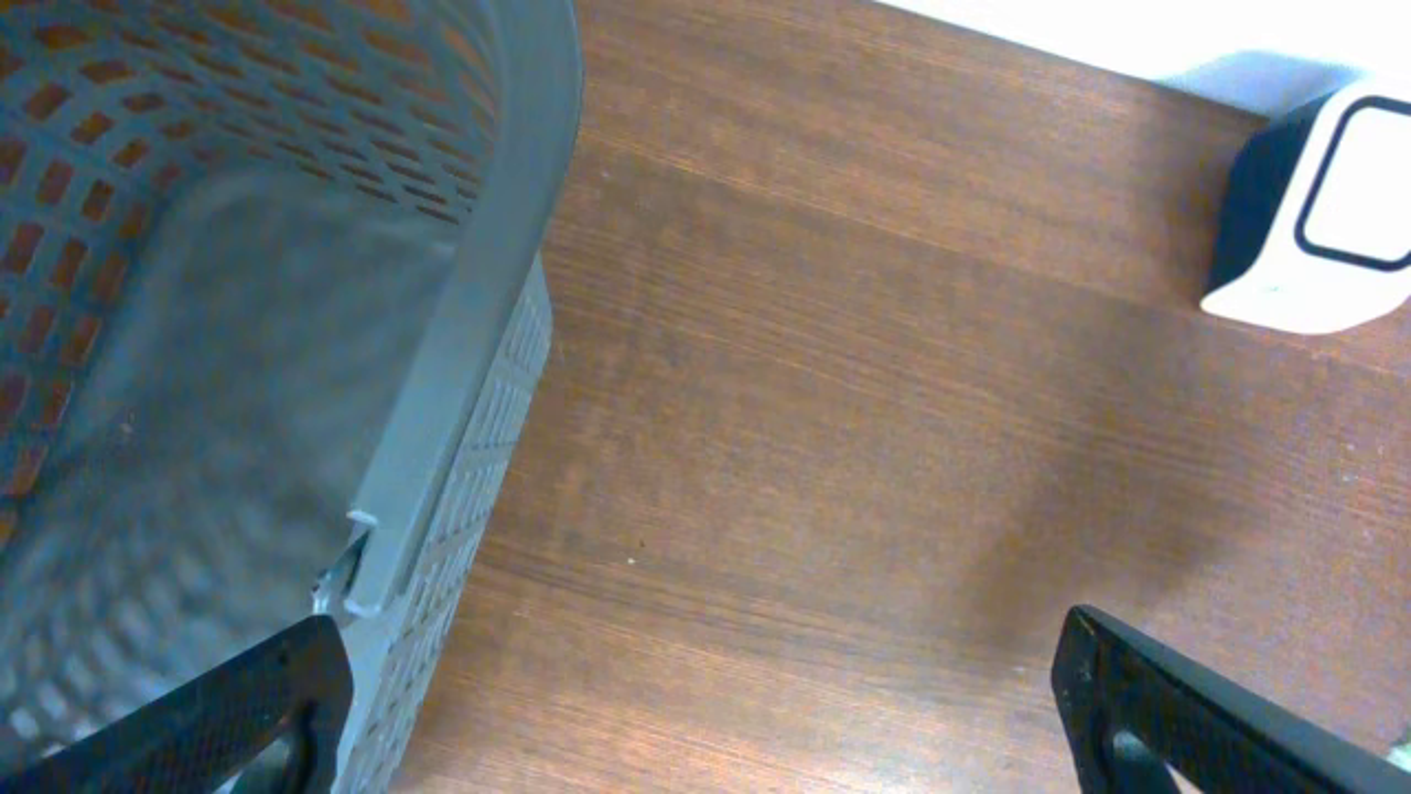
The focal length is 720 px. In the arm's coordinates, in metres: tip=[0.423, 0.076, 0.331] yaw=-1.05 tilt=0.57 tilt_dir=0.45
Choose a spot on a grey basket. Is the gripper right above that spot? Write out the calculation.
Grey basket: at (287, 157)
Going straight down, the gripper lands at: (680, 517)
Offset right in the picture ≈ -0.222 m
Offset up in the picture ≈ 0.196 m
Picture right, in the arm's axes = (cos(yaw), sin(yaw)) = (cos(-1.05), sin(-1.05)) = (0.498, -0.867)
Picture up, in the arm's axes = (-sin(yaw), cos(yaw)) = (0.867, 0.498)
Move = offset right × picture right + offset up × picture up = -0.222 × (0.498, -0.867) + 0.196 × (0.867, 0.498) = (0.059, 0.290) m
Target = tip + move = (0.423, 0.076) + (0.059, 0.290) = (0.482, 0.366) m
Length of the move = √(0.059² + 0.290²) = 0.296 m
Lined up (within 0.02 m)? 0.296 ≥ 0.02, so no
